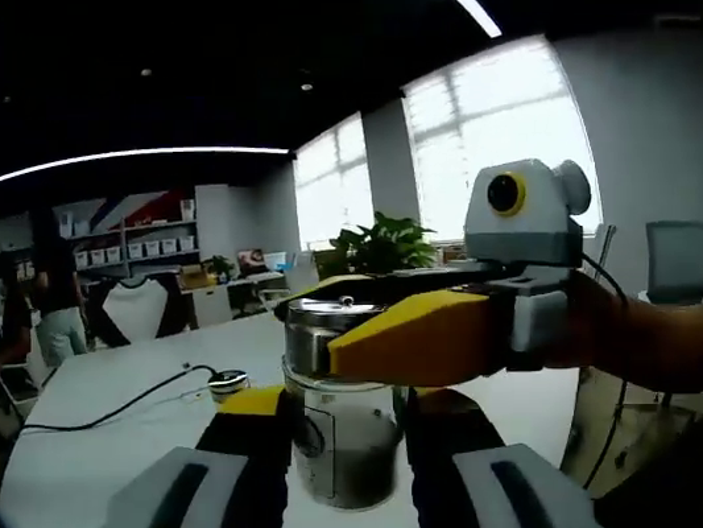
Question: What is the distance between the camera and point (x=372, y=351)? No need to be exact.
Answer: about 0.07 metres

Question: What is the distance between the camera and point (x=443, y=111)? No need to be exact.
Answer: about 2.33 metres

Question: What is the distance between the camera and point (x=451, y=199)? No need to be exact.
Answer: about 2.47 metres

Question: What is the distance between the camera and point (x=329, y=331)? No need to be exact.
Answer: about 0.08 metres

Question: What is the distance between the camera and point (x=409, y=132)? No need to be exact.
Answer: about 2.64 metres

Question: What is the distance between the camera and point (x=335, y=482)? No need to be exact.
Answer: about 0.08 metres

